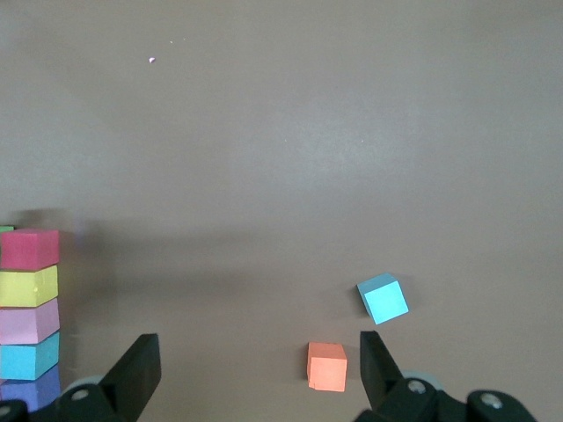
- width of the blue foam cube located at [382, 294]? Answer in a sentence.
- The width of the blue foam cube located at [382, 294] is 66 mm.
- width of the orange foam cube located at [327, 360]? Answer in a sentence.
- The width of the orange foam cube located at [327, 360] is 67 mm.
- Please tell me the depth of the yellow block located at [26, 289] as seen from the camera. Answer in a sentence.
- The yellow block located at [26, 289] appears at a camera distance of 560 mm.
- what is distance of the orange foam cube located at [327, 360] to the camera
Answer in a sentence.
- The distance between the lens and the orange foam cube located at [327, 360] is 587 mm.
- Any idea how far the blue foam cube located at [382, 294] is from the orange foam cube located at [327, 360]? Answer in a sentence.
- The actual distance between the blue foam cube located at [382, 294] and the orange foam cube located at [327, 360] is close to 150 mm.
